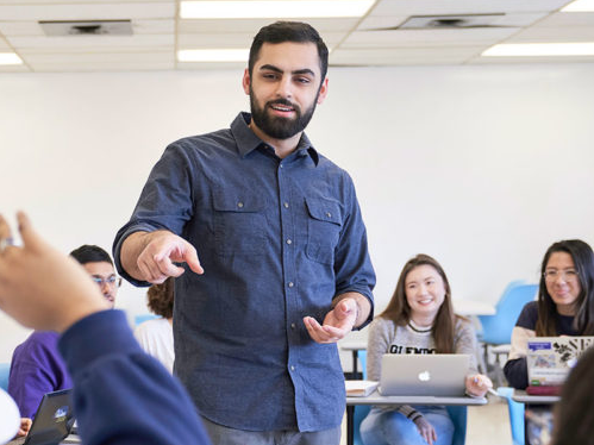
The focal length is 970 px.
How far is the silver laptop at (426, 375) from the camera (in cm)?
380.1
